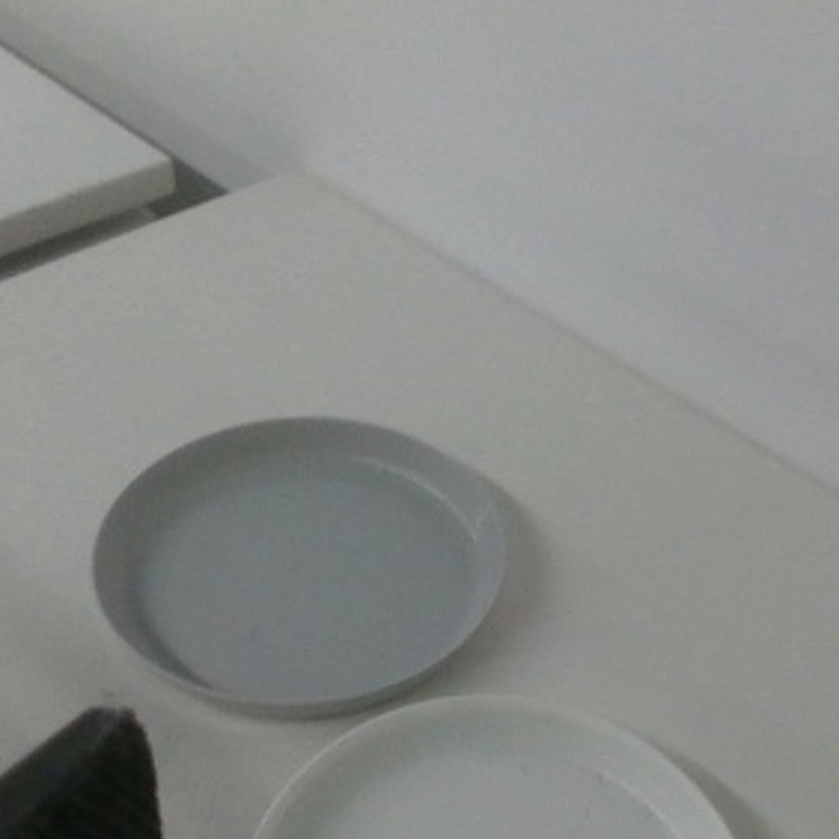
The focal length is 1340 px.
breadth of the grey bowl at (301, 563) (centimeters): 19
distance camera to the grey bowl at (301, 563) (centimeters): 62
